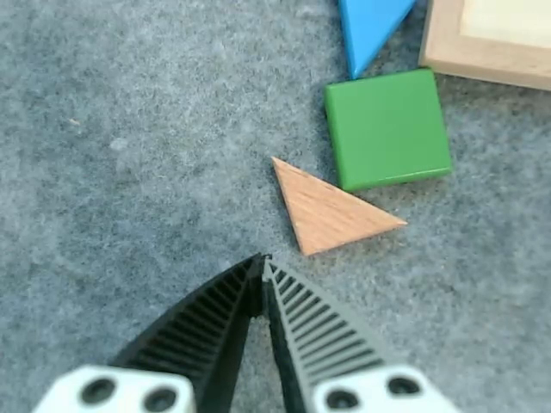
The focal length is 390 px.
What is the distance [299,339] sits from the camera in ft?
0.287

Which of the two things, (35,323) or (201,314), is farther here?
(35,323)

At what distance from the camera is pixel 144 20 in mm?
143

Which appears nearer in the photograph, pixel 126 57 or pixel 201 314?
pixel 201 314

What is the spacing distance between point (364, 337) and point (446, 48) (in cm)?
9.7

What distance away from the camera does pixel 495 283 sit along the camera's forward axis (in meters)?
0.129

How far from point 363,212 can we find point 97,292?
3.78 inches

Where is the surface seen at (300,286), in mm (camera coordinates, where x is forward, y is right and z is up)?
(109, 7, -22)

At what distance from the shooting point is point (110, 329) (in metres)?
0.136

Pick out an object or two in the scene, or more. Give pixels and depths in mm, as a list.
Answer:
- green square (387,128): 126 mm
- light blue triangle (370,26): 129 mm
- plain wooden triangle (331,211): 126 mm

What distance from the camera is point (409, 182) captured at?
134mm

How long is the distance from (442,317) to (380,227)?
37 millimetres

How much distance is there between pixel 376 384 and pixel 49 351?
11.9 cm

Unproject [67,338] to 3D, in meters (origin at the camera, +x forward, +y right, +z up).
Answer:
(0.137, -0.073, -0.046)

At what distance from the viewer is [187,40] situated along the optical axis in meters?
0.141

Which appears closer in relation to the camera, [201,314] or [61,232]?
[201,314]

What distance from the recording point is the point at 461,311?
0.130 meters

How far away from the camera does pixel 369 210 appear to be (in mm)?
125
